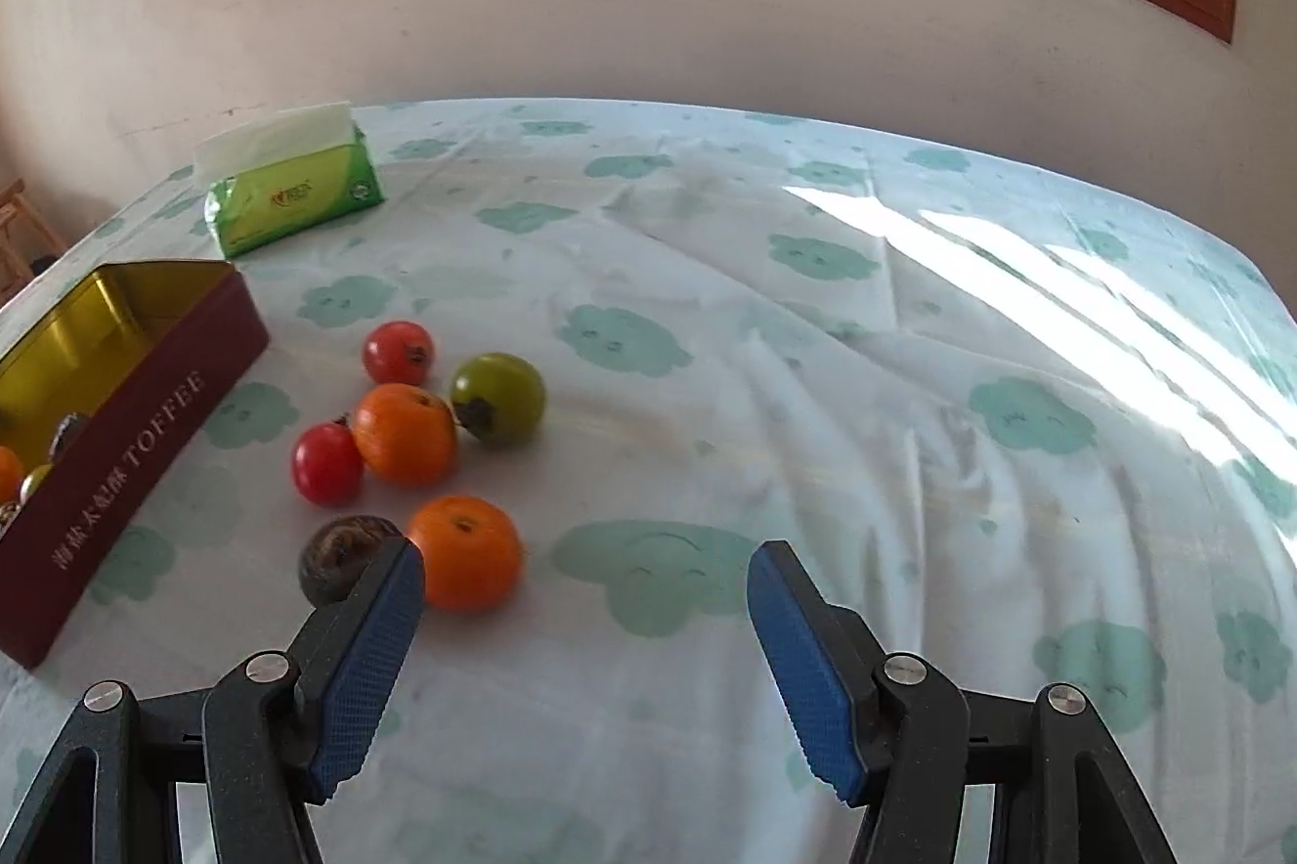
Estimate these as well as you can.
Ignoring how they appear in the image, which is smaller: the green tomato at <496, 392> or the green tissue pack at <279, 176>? The green tomato.
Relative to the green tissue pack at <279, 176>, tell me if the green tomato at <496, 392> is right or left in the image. Right.
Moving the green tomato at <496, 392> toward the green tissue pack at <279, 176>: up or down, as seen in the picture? Up.
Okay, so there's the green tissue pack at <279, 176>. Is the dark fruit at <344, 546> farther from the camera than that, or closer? Closer.
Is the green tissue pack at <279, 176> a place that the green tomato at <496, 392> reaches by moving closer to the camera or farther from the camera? Farther.
